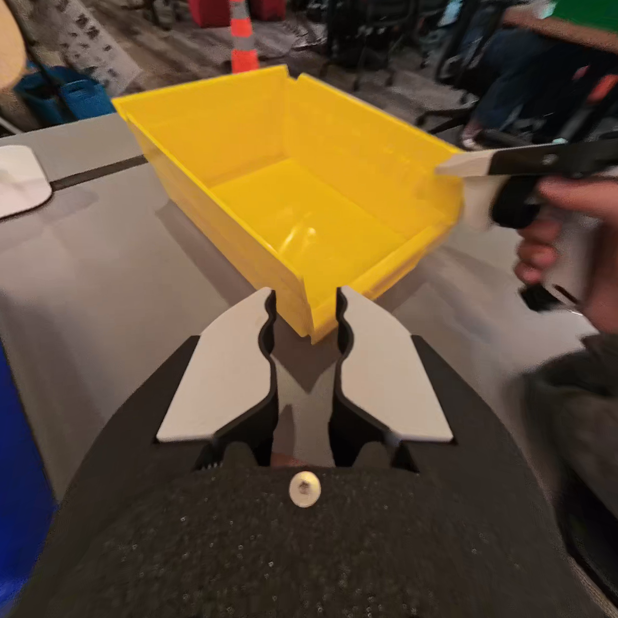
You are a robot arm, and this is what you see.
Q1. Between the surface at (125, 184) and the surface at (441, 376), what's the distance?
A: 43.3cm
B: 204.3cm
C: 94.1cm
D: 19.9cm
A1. A

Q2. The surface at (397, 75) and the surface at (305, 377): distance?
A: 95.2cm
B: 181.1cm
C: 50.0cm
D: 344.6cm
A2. D

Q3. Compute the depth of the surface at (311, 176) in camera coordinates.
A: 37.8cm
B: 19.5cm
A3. A

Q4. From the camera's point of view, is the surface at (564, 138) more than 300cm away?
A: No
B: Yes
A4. A

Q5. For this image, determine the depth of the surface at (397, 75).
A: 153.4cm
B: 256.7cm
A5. B

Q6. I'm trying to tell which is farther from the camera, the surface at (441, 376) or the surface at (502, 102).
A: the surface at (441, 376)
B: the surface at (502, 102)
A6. B

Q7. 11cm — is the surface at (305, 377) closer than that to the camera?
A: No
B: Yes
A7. A

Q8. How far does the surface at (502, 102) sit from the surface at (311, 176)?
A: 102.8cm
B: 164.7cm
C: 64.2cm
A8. B

